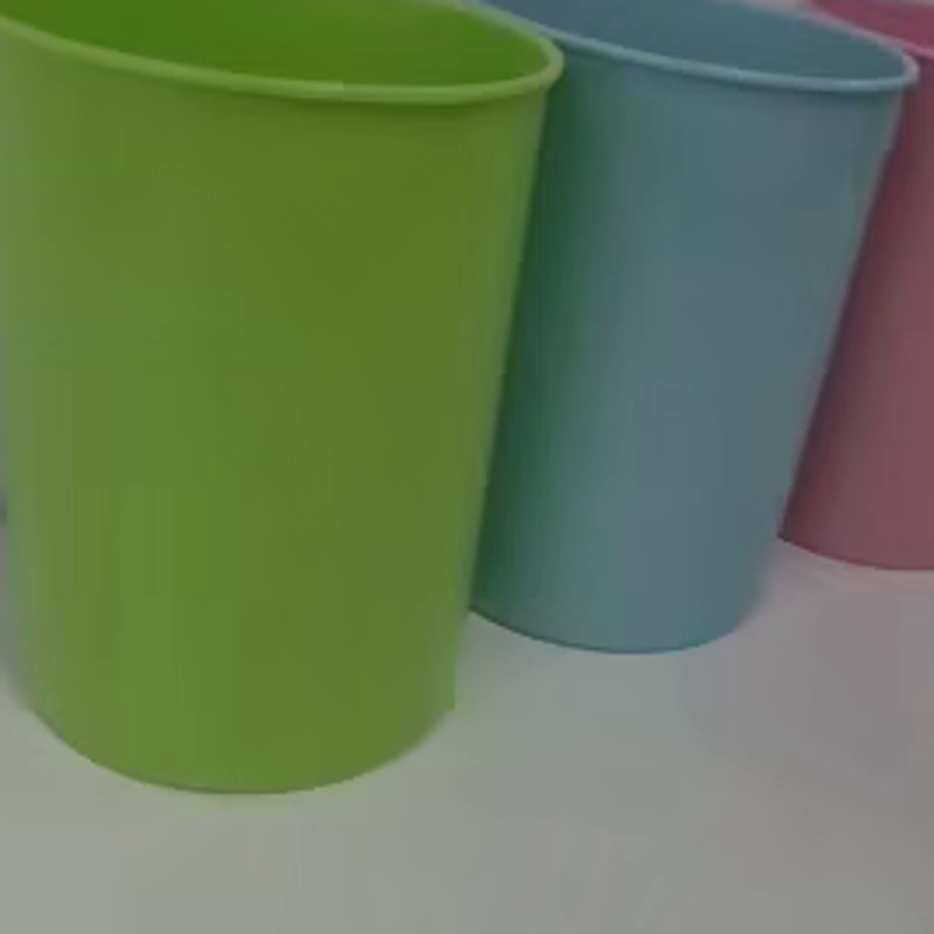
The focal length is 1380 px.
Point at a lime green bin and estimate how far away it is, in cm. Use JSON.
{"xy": [253, 313], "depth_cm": 34.0}
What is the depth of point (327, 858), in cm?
40.9
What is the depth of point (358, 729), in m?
0.433
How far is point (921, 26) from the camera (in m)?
0.651
